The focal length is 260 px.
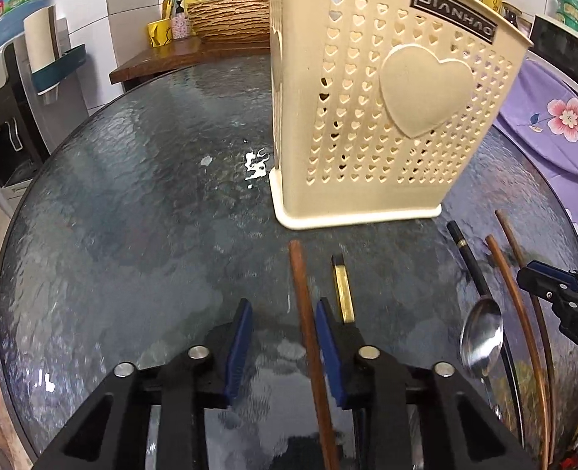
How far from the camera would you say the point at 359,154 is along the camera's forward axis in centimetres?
12.5

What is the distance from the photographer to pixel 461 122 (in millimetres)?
108

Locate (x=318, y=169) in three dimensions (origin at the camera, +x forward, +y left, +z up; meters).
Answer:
(0.129, -0.016, 0.034)

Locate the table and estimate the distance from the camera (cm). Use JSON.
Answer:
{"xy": [141, 230], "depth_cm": 15.9}

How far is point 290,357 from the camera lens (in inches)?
4.60

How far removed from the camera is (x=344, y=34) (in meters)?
0.070

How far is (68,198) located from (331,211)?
24.2 centimetres

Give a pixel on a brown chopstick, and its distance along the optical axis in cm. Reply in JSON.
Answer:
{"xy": [307, 326], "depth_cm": 12.6}

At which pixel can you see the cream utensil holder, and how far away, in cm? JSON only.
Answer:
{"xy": [369, 126], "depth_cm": 11.0}

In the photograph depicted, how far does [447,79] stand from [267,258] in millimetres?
139

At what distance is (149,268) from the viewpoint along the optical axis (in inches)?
5.56

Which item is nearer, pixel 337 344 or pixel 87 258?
pixel 337 344

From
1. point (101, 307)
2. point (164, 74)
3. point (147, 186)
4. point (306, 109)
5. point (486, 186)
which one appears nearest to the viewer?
point (306, 109)

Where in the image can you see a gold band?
(343, 297)

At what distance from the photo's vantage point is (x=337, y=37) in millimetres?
71

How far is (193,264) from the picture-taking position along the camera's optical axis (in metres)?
0.146

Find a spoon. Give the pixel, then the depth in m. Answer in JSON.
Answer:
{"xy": [482, 342], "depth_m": 0.101}

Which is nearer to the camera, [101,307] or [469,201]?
[101,307]

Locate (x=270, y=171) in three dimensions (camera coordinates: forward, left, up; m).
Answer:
(0.192, 0.014, 0.049)

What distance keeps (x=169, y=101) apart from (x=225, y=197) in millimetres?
228

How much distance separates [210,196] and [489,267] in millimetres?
224

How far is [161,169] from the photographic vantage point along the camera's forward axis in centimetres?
19.9
